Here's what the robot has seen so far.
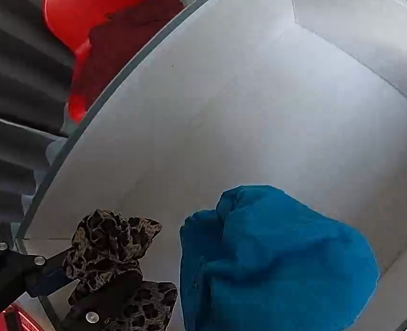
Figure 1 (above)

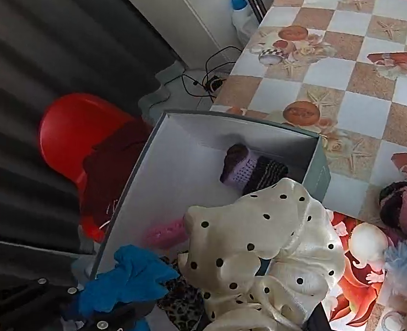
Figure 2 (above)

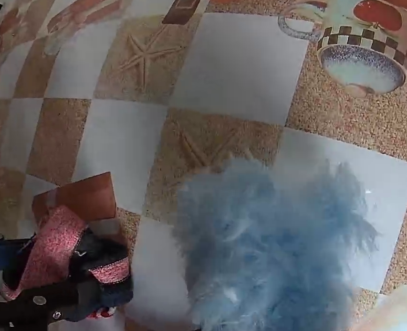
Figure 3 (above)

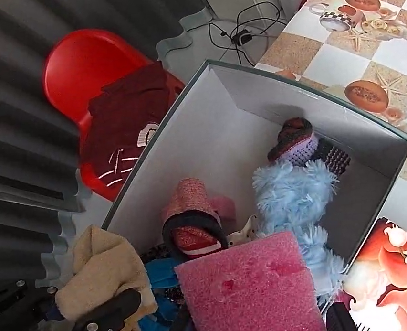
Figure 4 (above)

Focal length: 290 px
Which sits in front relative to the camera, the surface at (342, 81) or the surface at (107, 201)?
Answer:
The surface at (342, 81)
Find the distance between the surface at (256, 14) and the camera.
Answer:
Roughly 41.4 in
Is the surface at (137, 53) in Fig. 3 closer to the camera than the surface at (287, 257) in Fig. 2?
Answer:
No
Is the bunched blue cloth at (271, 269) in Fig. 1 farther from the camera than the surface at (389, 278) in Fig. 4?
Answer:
No
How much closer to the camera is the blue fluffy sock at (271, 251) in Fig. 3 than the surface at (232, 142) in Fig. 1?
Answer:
5.8 in
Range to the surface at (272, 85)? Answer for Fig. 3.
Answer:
Roughly 5.6 in
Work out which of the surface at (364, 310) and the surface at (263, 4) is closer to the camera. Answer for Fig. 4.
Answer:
The surface at (364, 310)
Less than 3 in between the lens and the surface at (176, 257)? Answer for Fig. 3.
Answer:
No
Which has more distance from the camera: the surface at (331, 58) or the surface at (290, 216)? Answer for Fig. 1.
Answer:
The surface at (331, 58)
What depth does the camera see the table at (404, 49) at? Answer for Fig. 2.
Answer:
Roughly 13.8 in
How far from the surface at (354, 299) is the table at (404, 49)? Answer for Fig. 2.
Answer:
Roughly 14.8 in
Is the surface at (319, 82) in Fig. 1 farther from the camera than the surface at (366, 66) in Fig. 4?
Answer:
No
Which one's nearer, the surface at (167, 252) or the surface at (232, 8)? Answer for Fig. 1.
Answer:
The surface at (232, 8)
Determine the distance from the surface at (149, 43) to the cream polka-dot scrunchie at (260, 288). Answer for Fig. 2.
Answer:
Roughly 51.6 in
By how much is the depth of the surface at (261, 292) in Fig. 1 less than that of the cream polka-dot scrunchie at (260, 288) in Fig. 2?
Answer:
0.9 in
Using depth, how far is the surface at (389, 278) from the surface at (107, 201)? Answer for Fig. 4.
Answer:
Roughly 45.6 in
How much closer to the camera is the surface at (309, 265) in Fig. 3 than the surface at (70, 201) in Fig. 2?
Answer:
40.8 in
